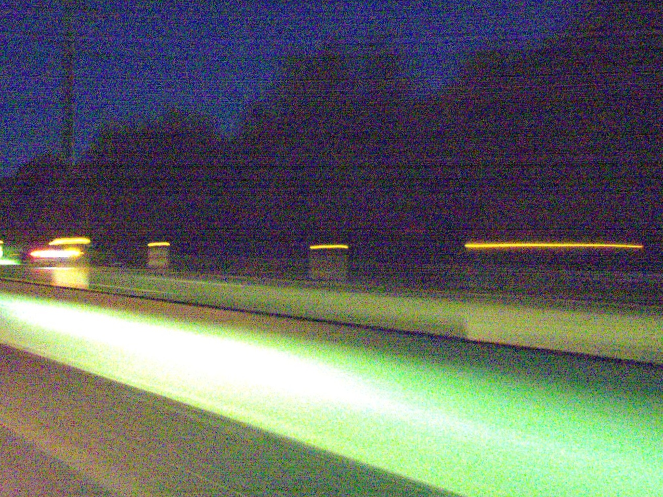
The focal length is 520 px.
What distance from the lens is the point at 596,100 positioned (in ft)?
78.0

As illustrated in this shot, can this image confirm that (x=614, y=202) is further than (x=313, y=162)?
No

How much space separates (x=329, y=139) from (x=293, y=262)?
37.9 feet

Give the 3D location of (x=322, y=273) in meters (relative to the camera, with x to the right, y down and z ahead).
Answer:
(-0.47, 1.17, 25.52)

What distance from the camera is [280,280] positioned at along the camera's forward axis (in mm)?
22299

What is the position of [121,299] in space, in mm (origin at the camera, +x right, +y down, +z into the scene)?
(-5232, 1232, 12469)

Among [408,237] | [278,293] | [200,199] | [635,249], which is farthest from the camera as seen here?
[200,199]

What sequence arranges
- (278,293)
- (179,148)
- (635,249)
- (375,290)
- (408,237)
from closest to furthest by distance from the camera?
(278,293) < (375,290) < (635,249) < (408,237) < (179,148)

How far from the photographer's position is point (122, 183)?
48187mm

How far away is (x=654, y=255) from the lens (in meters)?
20.0

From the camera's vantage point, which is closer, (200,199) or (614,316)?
(614,316)

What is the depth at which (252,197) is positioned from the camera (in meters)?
36.2

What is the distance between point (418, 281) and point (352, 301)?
30.1 ft

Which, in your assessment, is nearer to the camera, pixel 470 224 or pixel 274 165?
pixel 470 224

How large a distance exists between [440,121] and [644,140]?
9.25 meters

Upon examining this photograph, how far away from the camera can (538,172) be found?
24.3 metres

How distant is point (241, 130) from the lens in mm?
45898

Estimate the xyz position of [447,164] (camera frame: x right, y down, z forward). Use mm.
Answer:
(5959, -4296, 27671)

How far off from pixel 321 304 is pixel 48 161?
66332 millimetres

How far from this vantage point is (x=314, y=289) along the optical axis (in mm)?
17145

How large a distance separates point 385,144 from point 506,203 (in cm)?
968

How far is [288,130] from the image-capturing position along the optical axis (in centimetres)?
3858

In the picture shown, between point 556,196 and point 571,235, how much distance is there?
6.00 feet
